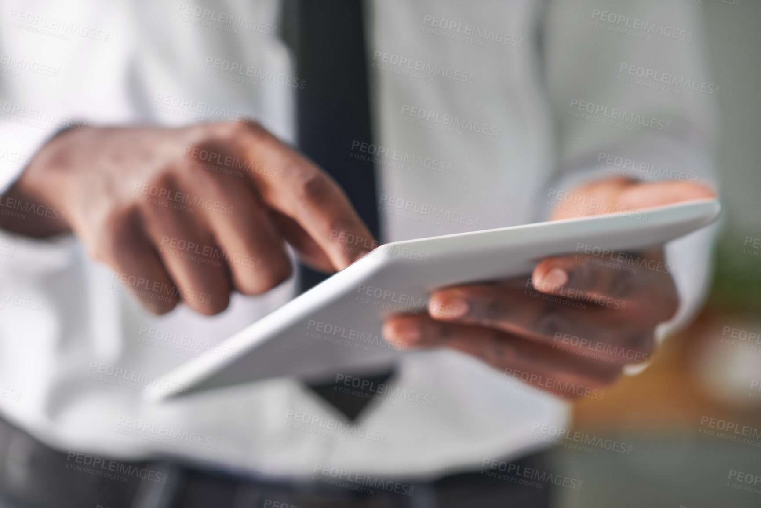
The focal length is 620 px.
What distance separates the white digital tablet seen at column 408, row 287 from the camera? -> 24.5 centimetres.
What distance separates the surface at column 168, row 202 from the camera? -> 30.2 centimetres.
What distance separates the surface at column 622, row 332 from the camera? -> 34.0 centimetres.
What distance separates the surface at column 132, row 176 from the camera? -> 31.8 centimetres.
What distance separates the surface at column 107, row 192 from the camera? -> 32.2 centimetres.
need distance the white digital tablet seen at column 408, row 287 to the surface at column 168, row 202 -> 13.3 centimetres.
